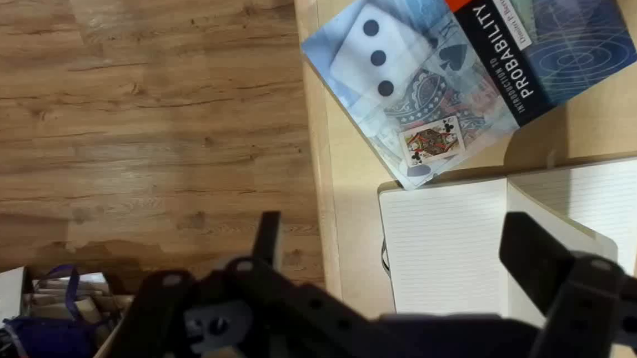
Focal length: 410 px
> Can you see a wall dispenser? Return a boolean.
False
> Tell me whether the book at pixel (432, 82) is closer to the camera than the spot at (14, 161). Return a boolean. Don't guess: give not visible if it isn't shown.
True
